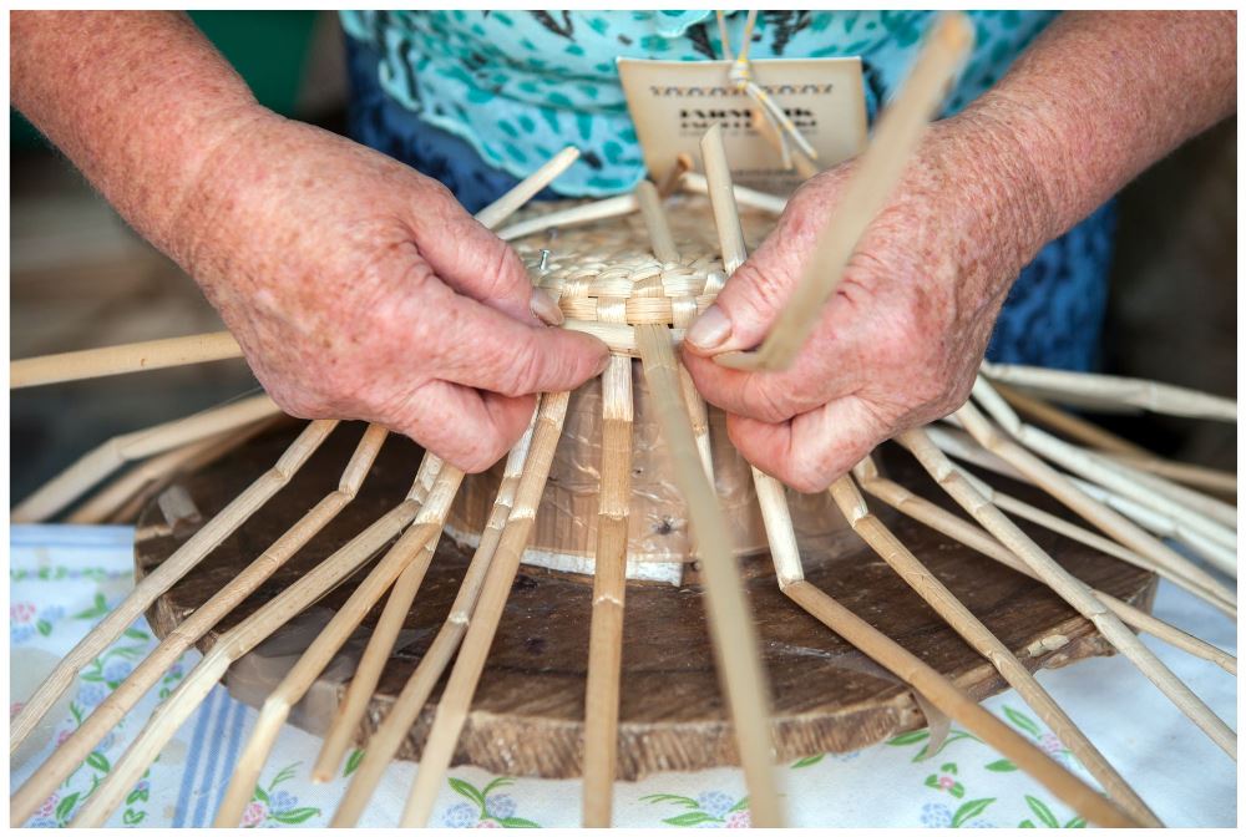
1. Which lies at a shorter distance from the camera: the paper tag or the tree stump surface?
The tree stump surface
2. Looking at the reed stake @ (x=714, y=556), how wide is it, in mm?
9 millimeters
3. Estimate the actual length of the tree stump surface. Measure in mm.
335 millimeters
